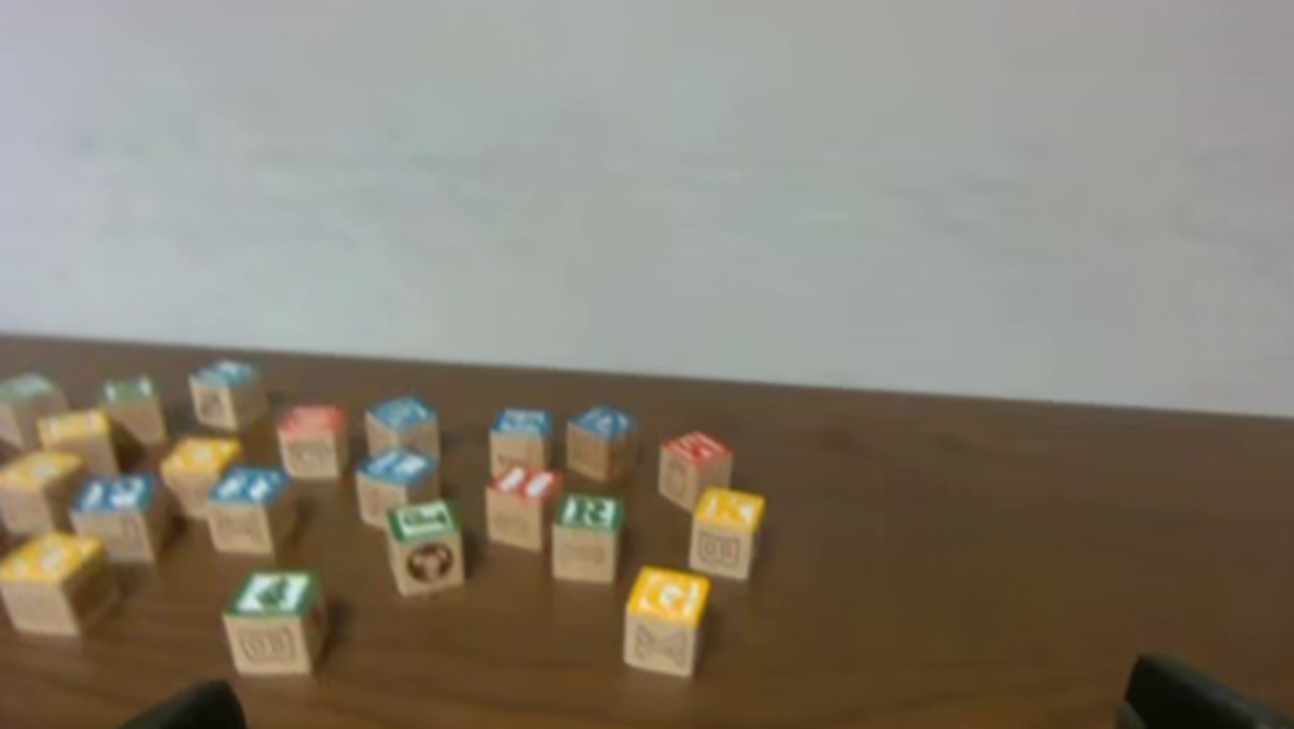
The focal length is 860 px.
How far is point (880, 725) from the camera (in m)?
0.338
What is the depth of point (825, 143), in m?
0.555
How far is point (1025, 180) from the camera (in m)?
0.561
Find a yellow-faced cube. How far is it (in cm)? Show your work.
Pixel: (669, 595)
Endpoints: (656, 669), (672, 570)
Size in the image = √((672 - 656)² + (669 - 570)²) = 100 px
Real size ≈ 4.1 cm
Distance from the camera = focal length × real size / size in the image = 860 × 4.1 / 100 = 35.3 cm
